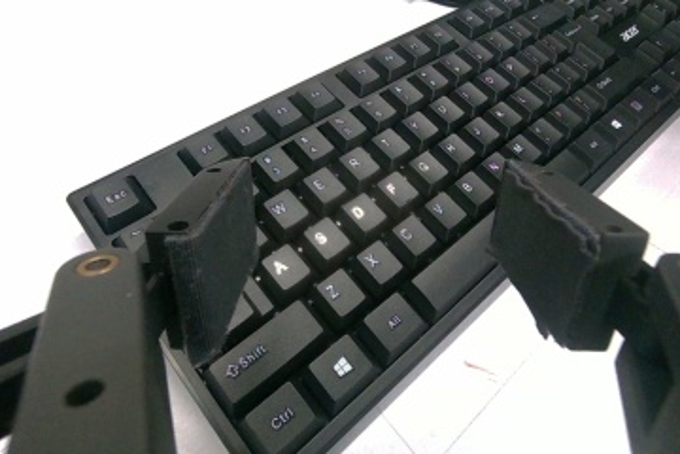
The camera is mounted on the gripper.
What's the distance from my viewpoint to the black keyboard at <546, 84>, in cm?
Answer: roughly 21.5 cm
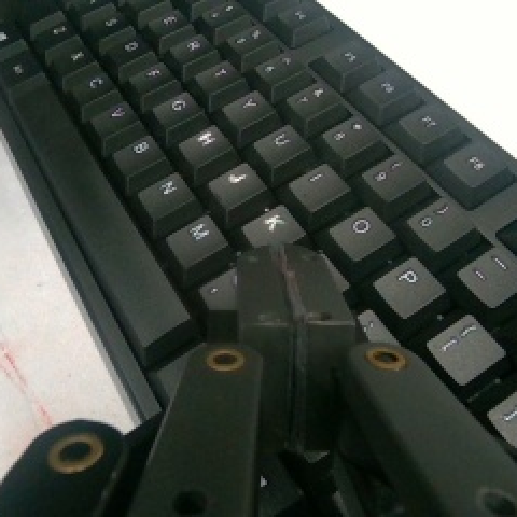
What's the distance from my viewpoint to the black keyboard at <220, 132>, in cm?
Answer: roughly 14.8 cm
